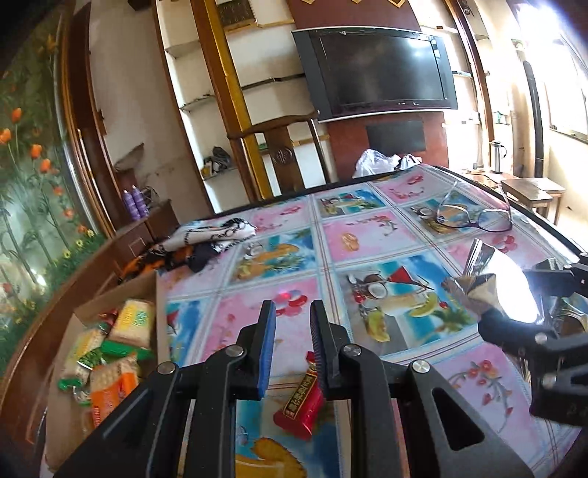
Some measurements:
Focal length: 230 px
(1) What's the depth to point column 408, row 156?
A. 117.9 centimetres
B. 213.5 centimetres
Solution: A
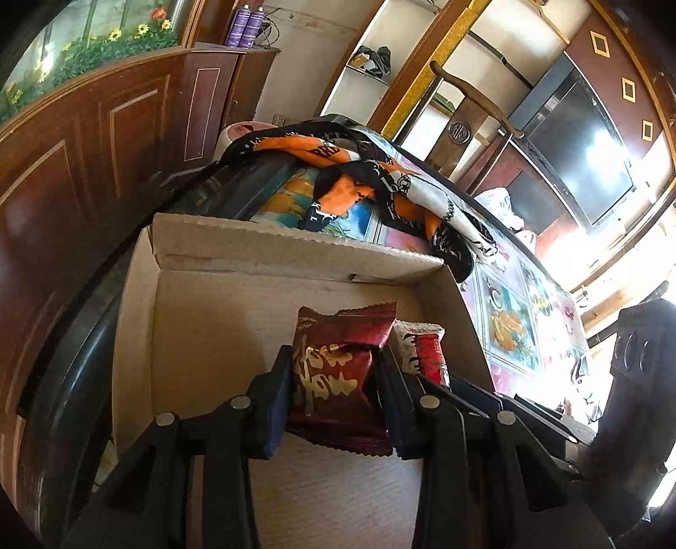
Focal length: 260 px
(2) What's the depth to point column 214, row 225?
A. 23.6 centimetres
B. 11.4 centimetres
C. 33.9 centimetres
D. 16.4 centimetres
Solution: B
